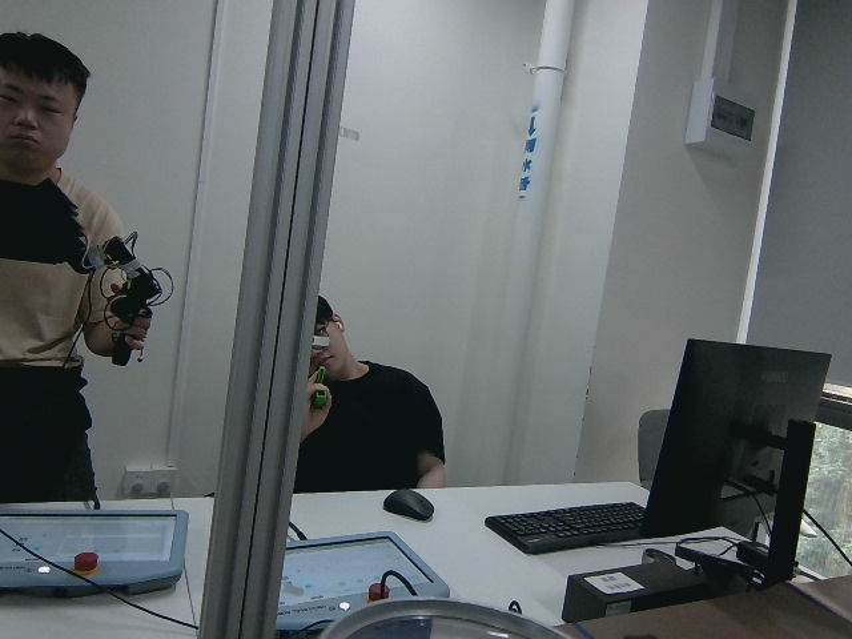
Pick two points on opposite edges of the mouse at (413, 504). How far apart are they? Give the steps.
Real size ~ 9.8 cm
Endpoints: (386, 496), (432, 510)
Apparent size = sqrt((432 - 386)**2 + (510 - 496)**2) = 48 px
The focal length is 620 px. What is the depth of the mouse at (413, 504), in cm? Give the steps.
Depth = focal length * real size / apparent size = 620 * 9.8 / 48 = 126.6 cm
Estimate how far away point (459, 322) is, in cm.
284.3
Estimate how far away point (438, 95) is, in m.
2.659
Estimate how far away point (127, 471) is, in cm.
228.9
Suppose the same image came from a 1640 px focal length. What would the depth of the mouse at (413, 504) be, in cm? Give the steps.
Depth = focal length * real size / apparent size = 1640 * 9.8 / 48 = 334.8 cm
